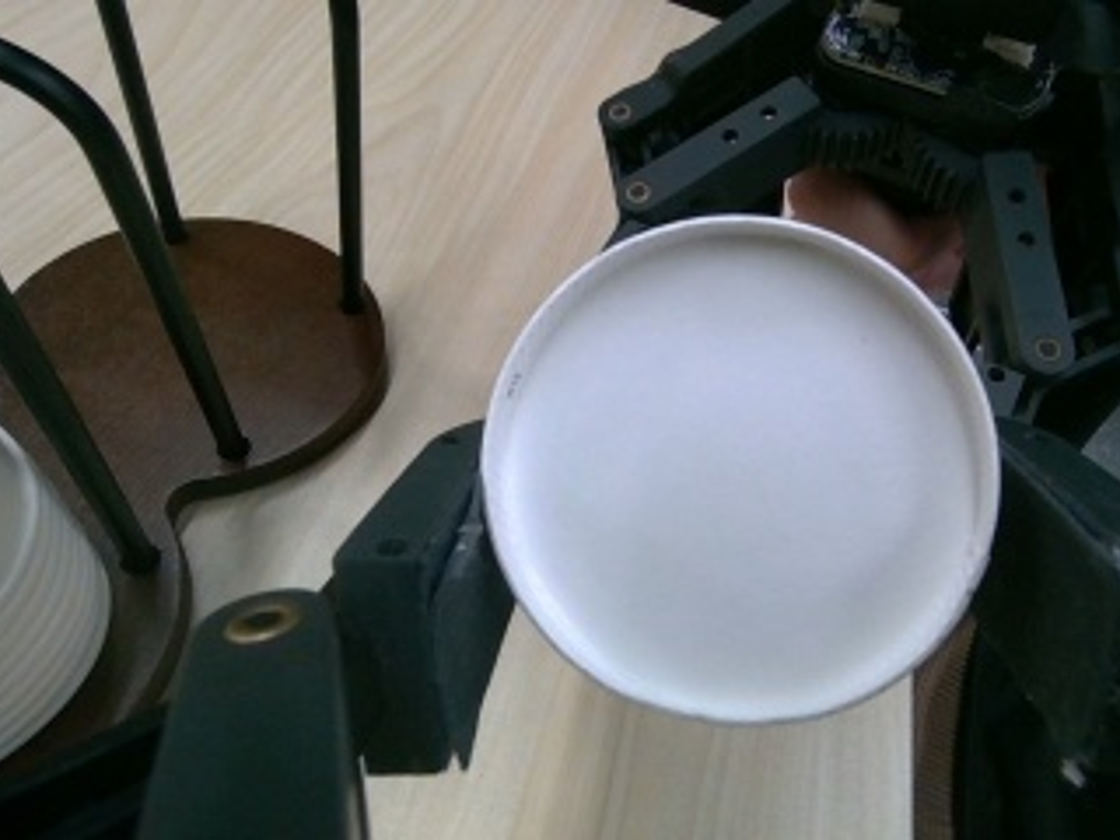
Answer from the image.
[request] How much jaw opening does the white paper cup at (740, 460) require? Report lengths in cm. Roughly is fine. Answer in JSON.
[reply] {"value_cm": 5}
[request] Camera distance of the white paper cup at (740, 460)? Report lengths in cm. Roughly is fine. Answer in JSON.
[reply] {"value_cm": 8}
